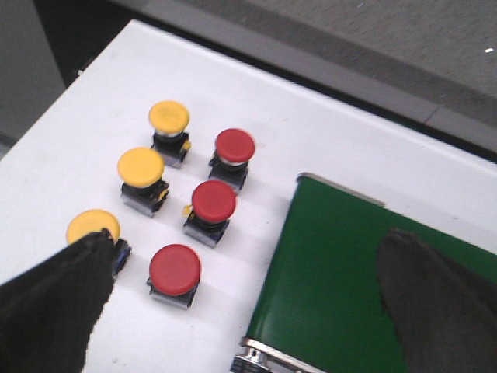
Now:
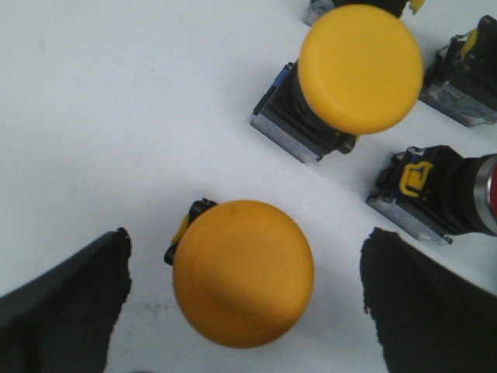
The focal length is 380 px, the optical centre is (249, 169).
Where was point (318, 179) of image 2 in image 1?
[160, 226]
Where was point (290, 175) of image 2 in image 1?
[146, 225]
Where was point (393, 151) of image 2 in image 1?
hidden
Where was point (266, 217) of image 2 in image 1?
[101, 214]
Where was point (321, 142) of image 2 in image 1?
[146, 201]
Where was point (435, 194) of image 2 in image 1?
[195, 215]
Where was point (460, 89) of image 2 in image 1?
[217, 176]
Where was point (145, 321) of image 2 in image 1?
hidden
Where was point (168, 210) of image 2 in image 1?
hidden
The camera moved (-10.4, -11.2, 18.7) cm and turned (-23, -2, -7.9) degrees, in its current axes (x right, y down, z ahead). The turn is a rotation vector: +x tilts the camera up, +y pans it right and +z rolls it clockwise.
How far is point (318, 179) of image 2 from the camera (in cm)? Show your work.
Match in image 1: (160, 226)
Lens distortion: small
Without the rotation = (160, 226) rotated by (23, 2, 7.9) degrees = (175, 59)
Disparity in x = 175 - 318 = -143 px
Pixels from centre = 175 - 249 = -74 px
Depth = (focal length · move right - pixels from centre · move ahead) / disparity = (380 · (-10.4) - (-74) · 18.7) / (-143) = (-3952 - (-1383.8)) / (-143) = -2568.2 / (-143) = 18.0 cm
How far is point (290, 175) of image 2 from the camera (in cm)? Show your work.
Match in image 1: (146, 225)
Lens distortion: small
Without the rotation = (146, 225) rotated by (23, 2, 7.9) degrees = (161, 56)
Disparity in x = 161 - 290 = -129 px
Pixels from centre = 161 - 249 = -88 px
Depth = (focal length · move right - pixels from centre · move ahead) / disparity = (380 · (-10.4) - (-88) · 18.7) / (-129) = (-3952 - (-1645.6)) / (-129) = -2306.4 / (-129) = 17.9 cm
